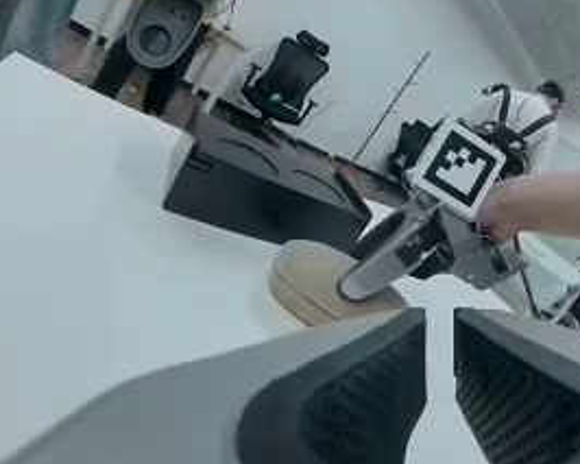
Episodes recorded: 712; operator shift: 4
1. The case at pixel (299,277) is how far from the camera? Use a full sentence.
The case at pixel (299,277) lies at roughly 0.322 m from the camera.
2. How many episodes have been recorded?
712 episodes have been recorded.
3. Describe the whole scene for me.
A tilted view looks over a white table holding a long dark box and a rounded tan object, with dark textured gripper fingers in the foreground. A hand on the right holds another gripper device carrying a black-and-white square marker, and its finger reaches to the tan object. Behind the table are office chairs, a thin pole with pegs and a person in a light top with dark straps.
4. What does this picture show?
It shows a hand-held gripper device reaching to a rounded tan object on a white table, seen from behind another gripper's dark fingers.
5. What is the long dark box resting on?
The long dark box is on the white table.
